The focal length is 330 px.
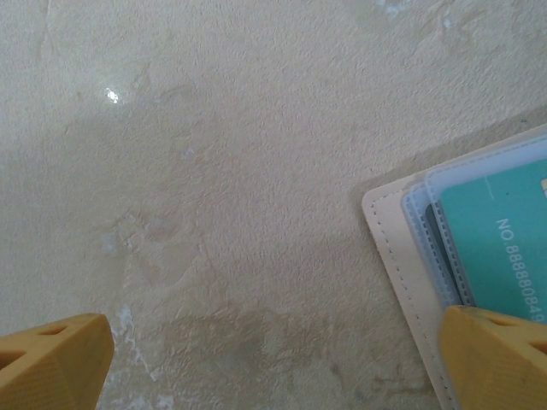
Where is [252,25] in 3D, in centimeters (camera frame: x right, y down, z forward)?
(-0.6, -6.4, 12.0)

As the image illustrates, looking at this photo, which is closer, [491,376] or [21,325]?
[491,376]

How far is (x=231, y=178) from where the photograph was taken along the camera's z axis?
116mm

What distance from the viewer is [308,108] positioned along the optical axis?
113mm

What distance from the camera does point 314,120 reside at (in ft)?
0.367

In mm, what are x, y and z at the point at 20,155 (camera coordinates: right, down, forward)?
(-103, -20, 136)

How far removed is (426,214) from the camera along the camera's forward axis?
0.101 meters

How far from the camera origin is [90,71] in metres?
0.133

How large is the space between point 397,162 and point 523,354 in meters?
0.060

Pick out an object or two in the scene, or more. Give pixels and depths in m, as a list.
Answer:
- teal credit card (500, 248): 0.089 m

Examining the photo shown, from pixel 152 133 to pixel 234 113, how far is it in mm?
33

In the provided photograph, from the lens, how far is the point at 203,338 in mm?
113

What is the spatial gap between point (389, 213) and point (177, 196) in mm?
73

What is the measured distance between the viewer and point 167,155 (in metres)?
0.122

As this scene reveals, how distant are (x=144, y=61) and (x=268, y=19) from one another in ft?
0.165

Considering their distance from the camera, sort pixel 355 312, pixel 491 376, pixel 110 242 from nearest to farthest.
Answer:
1. pixel 491 376
2. pixel 355 312
3. pixel 110 242

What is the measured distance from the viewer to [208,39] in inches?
4.84

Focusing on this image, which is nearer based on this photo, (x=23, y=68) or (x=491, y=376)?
(x=491, y=376)
